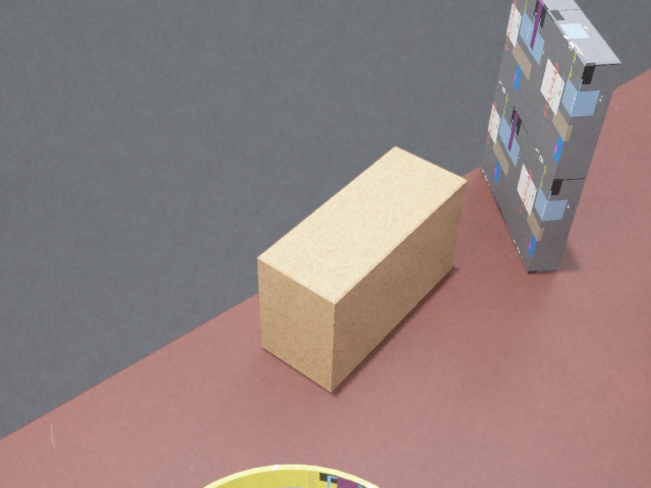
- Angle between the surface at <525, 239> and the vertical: 0 deg
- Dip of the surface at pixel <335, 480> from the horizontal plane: 89 deg
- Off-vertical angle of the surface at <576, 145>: 0 deg
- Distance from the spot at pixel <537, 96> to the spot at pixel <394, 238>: 4.0 inches
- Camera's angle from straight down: 46 deg
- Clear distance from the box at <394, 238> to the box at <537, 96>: 1.5 inches
